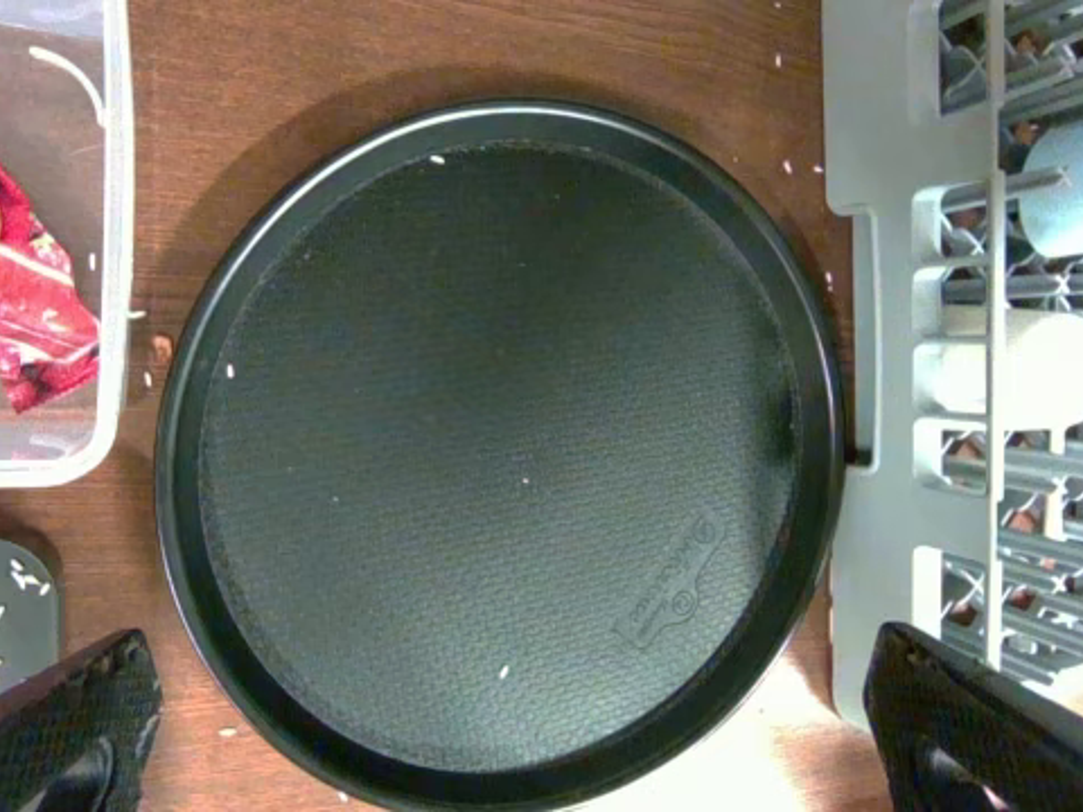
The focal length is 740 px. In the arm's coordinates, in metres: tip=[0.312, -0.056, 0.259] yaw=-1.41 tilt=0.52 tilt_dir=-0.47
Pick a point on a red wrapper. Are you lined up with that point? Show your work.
Red wrapper: at (3, 292)
Going straight down, the gripper lands at: (335, 450)
Offset right in the picture ≈ -0.132 m
Offset up in the picture ≈ 0.068 m
Picture right, in the arm's axes = (cos(yaw), sin(yaw)) = (cos(-1.41), sin(-1.41)) = (0.160, -0.987)
Picture up, in the arm's axes = (-sin(yaw), cos(yaw)) = (0.987, 0.160)
Move = offset right · picture right + offset up · picture up = -0.132 · (0.160, -0.987) + 0.068 · (0.987, 0.160) = (0.046, 0.141) m
Goal = tip + move = (0.312, -0.056) + (0.046, 0.141) = (0.358, 0.085) m
Distance to move = √(0.046² + 0.141²) = 0.148 m
Lined up (within 0.02 m)? 0.148 ≥ 0.02, so no
